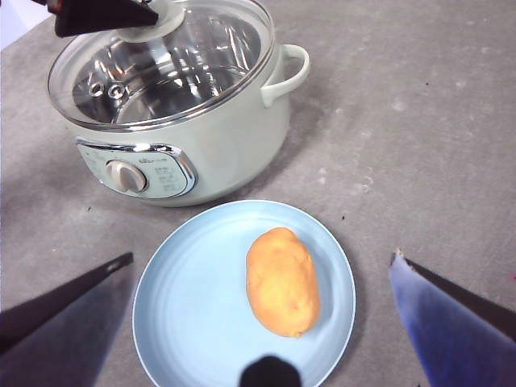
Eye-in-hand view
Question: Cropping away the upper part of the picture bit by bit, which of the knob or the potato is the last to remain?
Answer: The potato.

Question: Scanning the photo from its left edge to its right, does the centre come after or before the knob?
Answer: After.

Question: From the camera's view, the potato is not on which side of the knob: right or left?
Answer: Left.

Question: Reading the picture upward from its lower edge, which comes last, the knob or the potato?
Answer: The knob.

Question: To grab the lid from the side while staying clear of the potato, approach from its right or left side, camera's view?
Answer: Left.

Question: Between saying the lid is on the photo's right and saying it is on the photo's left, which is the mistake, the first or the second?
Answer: The first.

